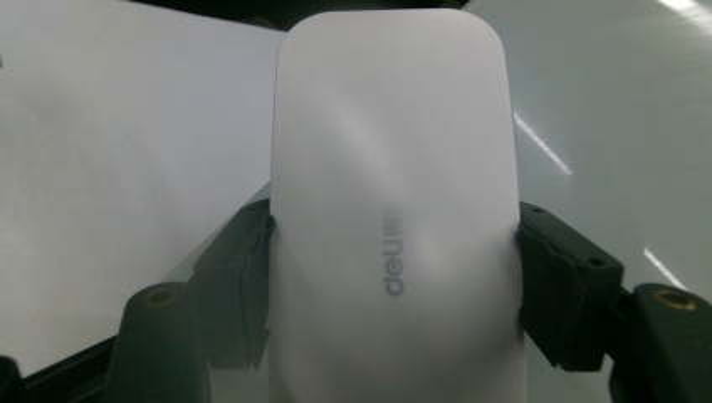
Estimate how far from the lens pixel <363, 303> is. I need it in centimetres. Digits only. 8.5
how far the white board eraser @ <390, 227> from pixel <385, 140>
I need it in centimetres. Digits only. 2.2
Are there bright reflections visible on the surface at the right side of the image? Yes, there are.
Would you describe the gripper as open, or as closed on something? The gripper is closed on an object.
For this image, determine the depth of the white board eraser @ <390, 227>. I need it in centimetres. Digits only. 8.7
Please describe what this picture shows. The picture shows a smooth white object with rounded corners and grey lettering held between two dark gripper jaws, with pale surfaces behind it.
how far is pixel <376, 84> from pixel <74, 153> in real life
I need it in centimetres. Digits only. 23.4
